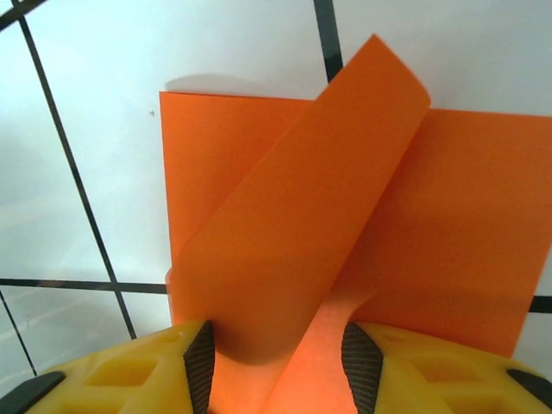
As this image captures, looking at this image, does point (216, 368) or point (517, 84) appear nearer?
point (517, 84)

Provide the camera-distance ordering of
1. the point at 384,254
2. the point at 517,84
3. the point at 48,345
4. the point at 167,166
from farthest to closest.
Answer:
the point at 48,345 > the point at 167,166 > the point at 384,254 > the point at 517,84

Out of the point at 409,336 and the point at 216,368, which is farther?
the point at 216,368

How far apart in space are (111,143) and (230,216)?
5.6 centimetres

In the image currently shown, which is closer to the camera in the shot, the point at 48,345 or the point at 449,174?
the point at 449,174

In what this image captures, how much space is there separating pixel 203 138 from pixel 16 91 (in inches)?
3.33

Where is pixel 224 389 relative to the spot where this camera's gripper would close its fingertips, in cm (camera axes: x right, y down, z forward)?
(-1.7, 1.8, 0.6)

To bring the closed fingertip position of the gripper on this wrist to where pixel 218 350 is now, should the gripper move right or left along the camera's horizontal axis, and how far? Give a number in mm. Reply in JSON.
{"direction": "left", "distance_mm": 18}

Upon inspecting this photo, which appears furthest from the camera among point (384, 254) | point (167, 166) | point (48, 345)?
point (48, 345)

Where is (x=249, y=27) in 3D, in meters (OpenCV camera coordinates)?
(-0.006, -0.043, 0.079)

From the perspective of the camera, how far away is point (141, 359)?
70 mm

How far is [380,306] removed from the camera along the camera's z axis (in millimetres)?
85

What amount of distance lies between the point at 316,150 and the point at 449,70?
29mm

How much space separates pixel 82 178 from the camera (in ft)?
0.400

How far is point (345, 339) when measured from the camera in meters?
0.091

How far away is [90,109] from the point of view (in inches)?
4.32

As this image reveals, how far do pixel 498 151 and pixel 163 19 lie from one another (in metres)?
0.085

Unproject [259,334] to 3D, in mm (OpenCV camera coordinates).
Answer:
(-4, 32, 87)

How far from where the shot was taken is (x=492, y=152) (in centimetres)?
6.5

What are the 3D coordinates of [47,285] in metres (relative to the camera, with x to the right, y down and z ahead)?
(-0.107, 0.035, 0.157)

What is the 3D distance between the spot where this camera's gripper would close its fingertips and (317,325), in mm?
10

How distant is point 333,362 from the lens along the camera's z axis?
0.096 m

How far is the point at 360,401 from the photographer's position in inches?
3.13

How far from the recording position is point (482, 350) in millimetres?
77

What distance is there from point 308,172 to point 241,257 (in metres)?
0.027

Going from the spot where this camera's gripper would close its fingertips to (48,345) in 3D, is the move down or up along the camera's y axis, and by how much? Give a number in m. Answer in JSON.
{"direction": "down", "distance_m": 0.036}
